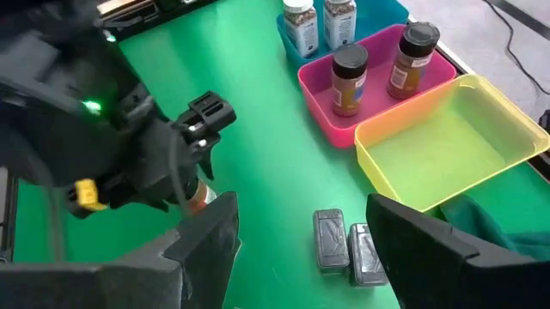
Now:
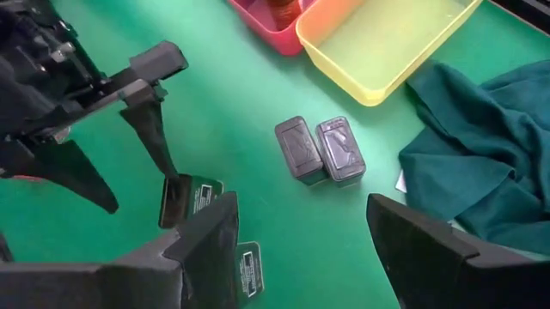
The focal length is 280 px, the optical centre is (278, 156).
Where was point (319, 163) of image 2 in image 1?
[346, 260]
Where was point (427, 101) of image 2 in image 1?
hidden
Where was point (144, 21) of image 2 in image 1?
[221, 74]
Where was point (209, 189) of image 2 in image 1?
hidden
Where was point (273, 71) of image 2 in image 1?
[320, 155]
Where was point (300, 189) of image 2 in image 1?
[313, 273]
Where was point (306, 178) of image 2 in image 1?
[327, 269]
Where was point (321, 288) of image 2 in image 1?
out of view
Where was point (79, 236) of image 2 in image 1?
[86, 241]
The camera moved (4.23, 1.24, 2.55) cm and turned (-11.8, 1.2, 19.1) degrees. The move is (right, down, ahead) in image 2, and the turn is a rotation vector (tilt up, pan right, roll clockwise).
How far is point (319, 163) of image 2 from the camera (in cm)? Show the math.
In image 1: (346, 260)
Lens distortion: small
Without the rotation = (346, 260) rotated by (11.8, -1.2, -19.1) degrees = (357, 174)
Shift in x = 357 - 319 = 38 px
Pixels from centre = 357 - 278 = 79 px
Depth = (focal length · move right - pixels from centre · move ahead) / shift = (280 · 4.23 - 79 · 2.55) / 38 = (1184.4 - 201.45) / 38 = 982.95 / 38 = 25.9 cm
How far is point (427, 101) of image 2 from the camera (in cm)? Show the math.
In image 1: hidden, so can't triangulate
Estimated depth ≈ 30.2 cm
